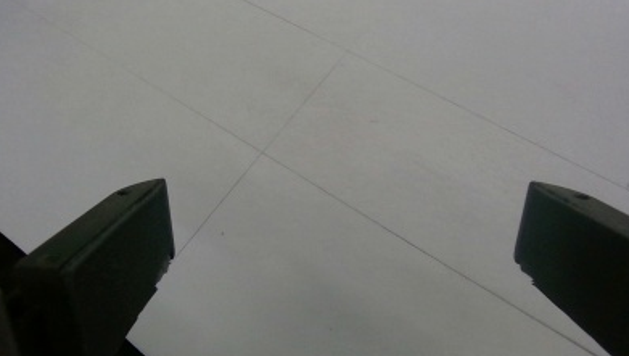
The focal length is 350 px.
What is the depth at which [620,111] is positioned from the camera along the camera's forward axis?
0.214 m

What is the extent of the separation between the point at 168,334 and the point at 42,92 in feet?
0.546

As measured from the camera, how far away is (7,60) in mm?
218

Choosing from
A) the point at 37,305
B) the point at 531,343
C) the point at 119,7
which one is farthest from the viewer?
the point at 119,7

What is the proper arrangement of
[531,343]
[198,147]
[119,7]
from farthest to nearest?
[119,7]
[198,147]
[531,343]

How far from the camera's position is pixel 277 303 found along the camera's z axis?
0.163 m

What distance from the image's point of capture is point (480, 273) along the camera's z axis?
0.563ft

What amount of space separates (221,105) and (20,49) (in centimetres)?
14.2

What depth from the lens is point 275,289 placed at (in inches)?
6.52

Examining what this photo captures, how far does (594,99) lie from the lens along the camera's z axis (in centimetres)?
21.8

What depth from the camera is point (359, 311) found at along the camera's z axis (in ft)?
0.533

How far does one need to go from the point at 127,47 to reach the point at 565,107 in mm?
280

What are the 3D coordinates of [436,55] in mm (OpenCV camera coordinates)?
(80, -81, 230)

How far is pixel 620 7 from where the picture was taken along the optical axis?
0.834ft

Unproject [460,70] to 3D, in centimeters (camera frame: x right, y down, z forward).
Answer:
(9.4, -7.0, 22.5)

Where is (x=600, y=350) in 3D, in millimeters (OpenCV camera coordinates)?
(127, 77, 158)

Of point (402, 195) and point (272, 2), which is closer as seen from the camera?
point (402, 195)

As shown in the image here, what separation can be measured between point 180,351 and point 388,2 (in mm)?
252

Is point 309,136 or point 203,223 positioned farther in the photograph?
point 309,136

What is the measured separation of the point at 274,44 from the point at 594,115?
204mm

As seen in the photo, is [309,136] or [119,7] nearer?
[309,136]

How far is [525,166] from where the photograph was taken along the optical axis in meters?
0.197

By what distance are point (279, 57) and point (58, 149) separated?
14.0cm
